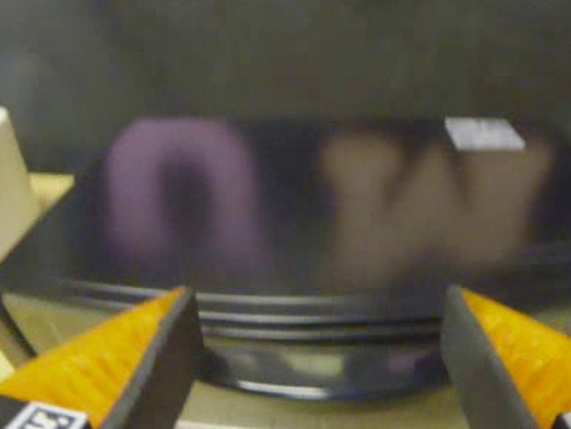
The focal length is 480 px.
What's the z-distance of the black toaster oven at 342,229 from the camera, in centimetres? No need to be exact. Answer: 22 cm
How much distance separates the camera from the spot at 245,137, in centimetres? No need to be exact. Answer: 32 cm
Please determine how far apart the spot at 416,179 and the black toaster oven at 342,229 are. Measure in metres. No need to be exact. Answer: 0.07 m
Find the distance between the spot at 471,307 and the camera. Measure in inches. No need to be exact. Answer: 5 in
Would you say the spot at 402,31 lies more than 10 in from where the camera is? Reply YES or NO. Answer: YES
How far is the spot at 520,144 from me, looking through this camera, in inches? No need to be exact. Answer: 12 in
